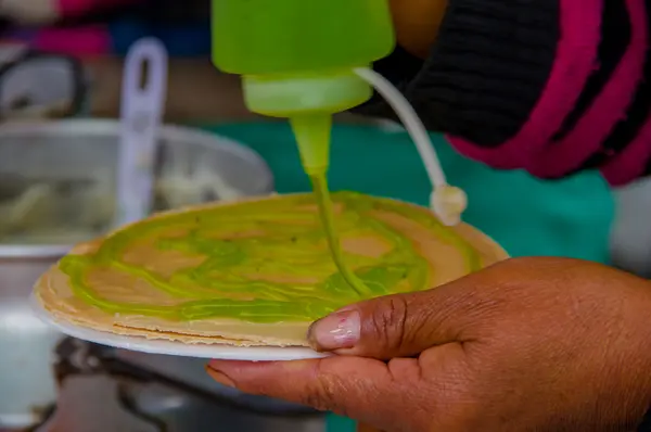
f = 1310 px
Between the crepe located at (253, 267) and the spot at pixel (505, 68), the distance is 0.128 m.
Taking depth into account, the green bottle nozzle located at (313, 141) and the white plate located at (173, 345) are 0.087 m apart.
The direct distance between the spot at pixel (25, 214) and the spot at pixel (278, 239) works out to 0.234 m.
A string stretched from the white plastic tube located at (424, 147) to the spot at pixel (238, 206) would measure 0.112 m.
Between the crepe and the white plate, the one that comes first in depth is the white plate.
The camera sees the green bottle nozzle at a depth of 0.453 m.
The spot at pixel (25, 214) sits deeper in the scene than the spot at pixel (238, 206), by 0.159 m.
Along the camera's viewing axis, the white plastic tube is 0.452 m out.
